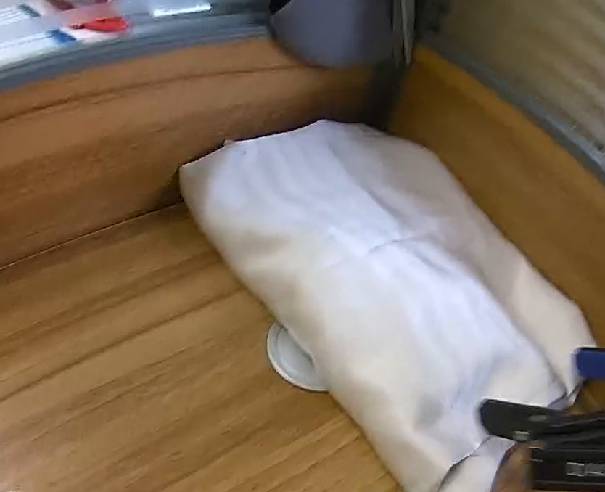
### What depth does the camera see pixel (20, 464) at? Use centimeters. Roughly is fine. Spell it out.
twenty-four centimetres

### Is the distance from the camera to pixel (186, 429) smaller than the distance from the camera to pixel (128, 190)?
yes

### Determine whether pixel (441, 152) is located at a distance greater than 100 centimetres from the camera.
no

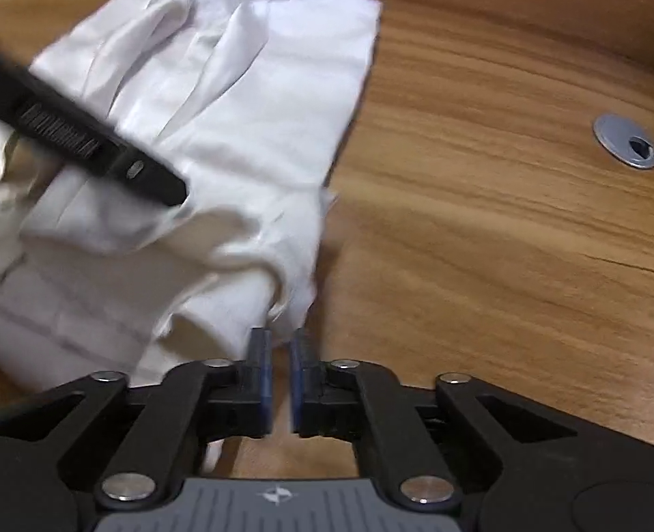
### What depth does the camera see pixel (147, 186) at? Use centimeters. Roughly is fine. Spell it out.
nineteen centimetres

### Is the distance from the camera to pixel (221, 7) smaller than the distance from the camera to pixel (360, 415)?
no

### Determine whether pixel (586, 57) is located at a distance greater than 26 centimetres from the camera.
yes

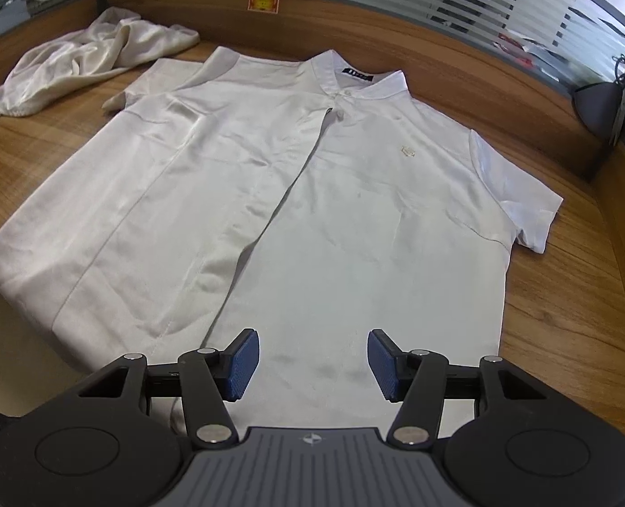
### What depth does the camera see pixel (224, 115) at? Use centimeters. Roughly is fine. Spell it out.
forty centimetres

### Is the distance from the camera to pixel (83, 284) smaller than the distance from the camera to pixel (69, 193)?
yes

### Determine whether pixel (546, 248) is located at a distance greater than 30 centimetres from the camera.
yes

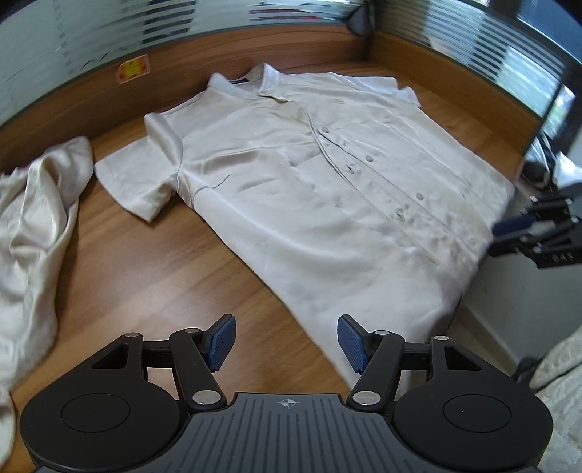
### What depth does the camera see pixel (94, 275) at? Use centimeters. Roughly is fine. Spell it out.
twenty-four centimetres

### Is the distance from the camera to pixel (375, 461) smaller than the distance from the camera to pixel (258, 93)?
yes

### Determine whether pixel (91, 225) is located at a distance greater than 60 centimetres from the camera.
no

